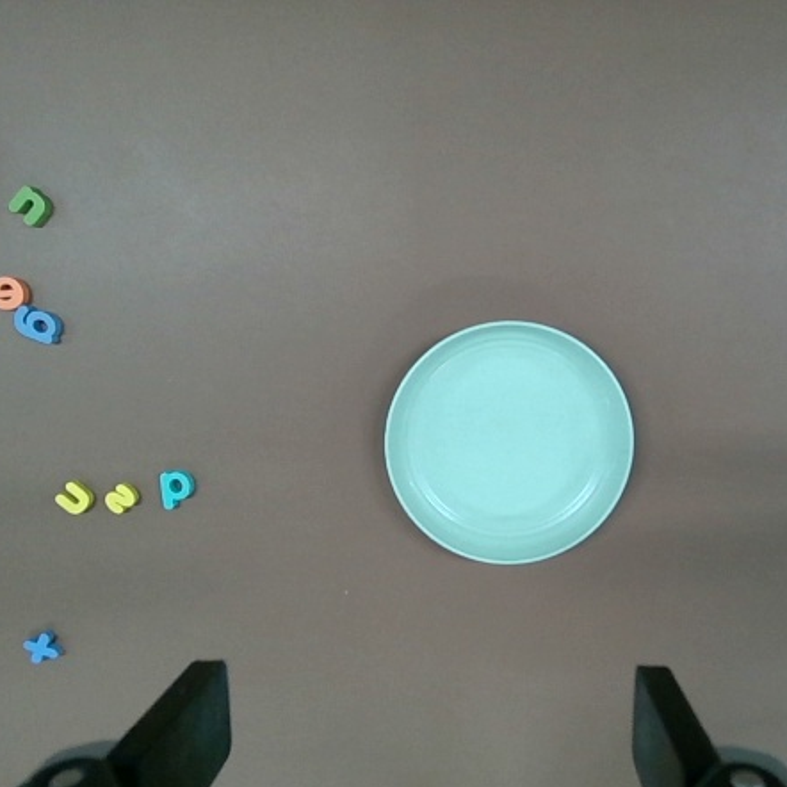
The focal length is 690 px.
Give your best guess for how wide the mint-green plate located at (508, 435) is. Approx. 19.9 cm
